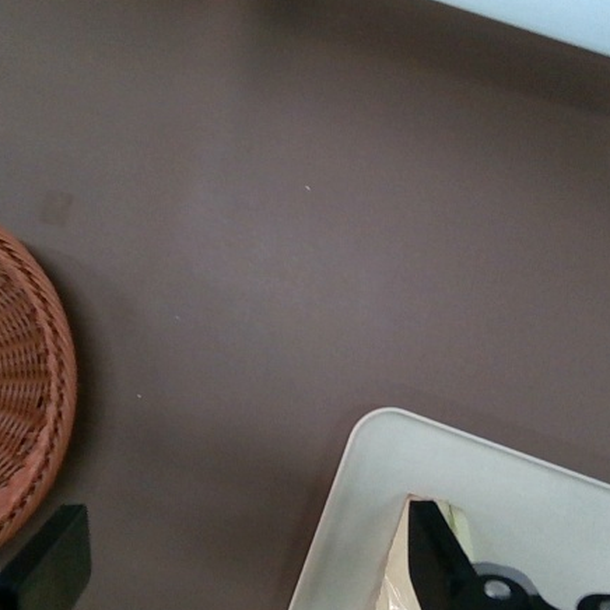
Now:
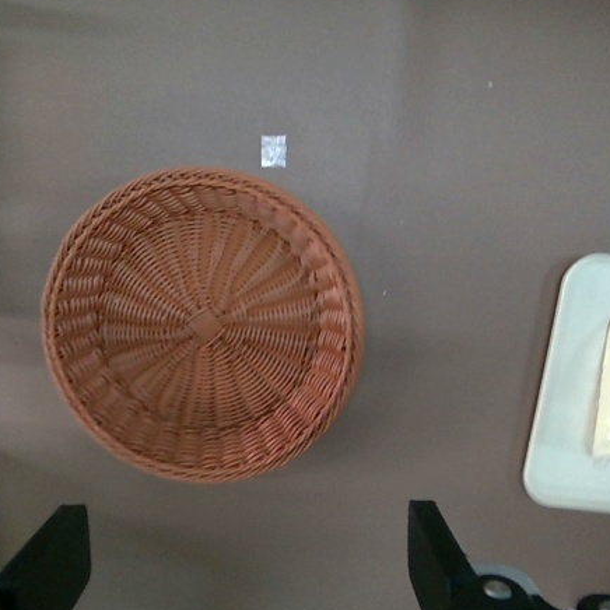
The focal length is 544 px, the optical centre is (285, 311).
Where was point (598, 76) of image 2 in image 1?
[429, 205]
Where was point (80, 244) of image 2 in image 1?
out of view
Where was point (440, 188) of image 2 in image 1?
[229, 288]
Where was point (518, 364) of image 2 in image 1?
[283, 526]
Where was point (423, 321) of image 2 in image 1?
[177, 441]
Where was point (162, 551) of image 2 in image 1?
out of view
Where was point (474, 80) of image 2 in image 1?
[291, 180]
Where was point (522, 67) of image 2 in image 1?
[346, 178]
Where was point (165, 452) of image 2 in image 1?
out of view
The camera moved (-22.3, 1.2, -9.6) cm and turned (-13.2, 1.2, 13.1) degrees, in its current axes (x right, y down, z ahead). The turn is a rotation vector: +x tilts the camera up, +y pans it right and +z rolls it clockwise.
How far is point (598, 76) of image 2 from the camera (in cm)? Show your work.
Same point in image 1: (429, 205)
Lens distortion: small
Corrected for the turn = (429, 205) rotated by (13.2, -1.2, -13.1) degrees = (383, 36)
Shift in x = 383 - 598 = -215 px
Pixels from centre = 383 - 285 = 98 px
Depth = (focal length * move right - pixels from centre * move ahead) / shift = (544 * (-22.3) - 98 * (-9.6)) / (-215) = (-12131.2 - (-940.8)) / (-215) = -11190.4 / (-215) = 52.0 cm
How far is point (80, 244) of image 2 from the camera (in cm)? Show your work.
Same point in image 1: out of view, so can't triangulate
Depth ≈ 49.1 cm
